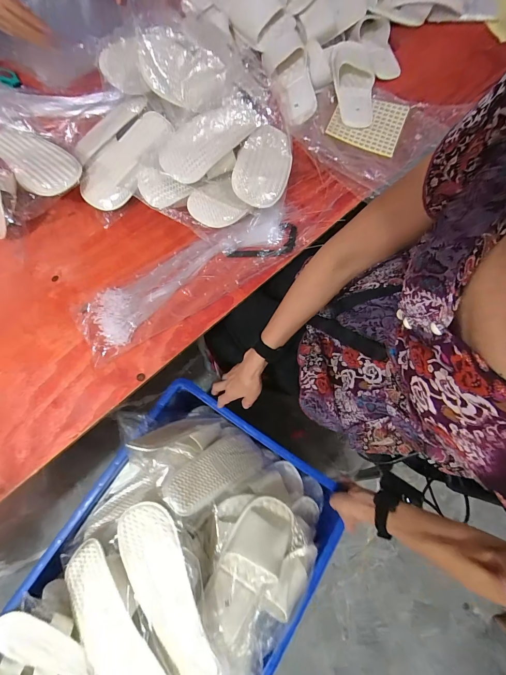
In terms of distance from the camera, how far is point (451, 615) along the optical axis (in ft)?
3.129

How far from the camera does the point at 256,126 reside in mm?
628

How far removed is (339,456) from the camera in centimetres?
107.0

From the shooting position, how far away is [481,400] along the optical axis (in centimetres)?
21.7

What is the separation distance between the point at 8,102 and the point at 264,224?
2.183 feet

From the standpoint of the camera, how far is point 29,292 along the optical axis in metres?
0.625

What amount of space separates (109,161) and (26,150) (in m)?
0.187

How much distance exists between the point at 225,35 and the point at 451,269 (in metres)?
0.849

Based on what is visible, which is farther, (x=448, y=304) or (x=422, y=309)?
(x=422, y=309)

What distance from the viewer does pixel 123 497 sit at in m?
0.625

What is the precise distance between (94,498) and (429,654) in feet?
3.611

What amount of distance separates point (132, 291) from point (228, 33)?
2.208ft

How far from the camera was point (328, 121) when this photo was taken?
0.735 m

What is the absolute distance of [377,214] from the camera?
0.344 m

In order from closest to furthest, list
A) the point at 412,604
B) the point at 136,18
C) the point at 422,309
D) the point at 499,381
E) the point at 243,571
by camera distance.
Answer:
the point at 499,381 → the point at 422,309 → the point at 243,571 → the point at 136,18 → the point at 412,604

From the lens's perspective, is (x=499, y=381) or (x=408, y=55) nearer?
(x=499, y=381)

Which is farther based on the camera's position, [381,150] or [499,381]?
[381,150]

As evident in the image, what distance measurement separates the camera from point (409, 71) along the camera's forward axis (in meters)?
0.806

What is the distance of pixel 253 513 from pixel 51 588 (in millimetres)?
398

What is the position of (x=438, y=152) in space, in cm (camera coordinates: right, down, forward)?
(16.4, -16.3, 27.1)

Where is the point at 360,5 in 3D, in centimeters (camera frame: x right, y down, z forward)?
(26.8, -82.9, 76.5)

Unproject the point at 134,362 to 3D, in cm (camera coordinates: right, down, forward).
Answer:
(-22.6, 4.8, 58.2)

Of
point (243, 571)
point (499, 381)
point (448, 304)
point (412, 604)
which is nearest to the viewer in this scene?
point (499, 381)
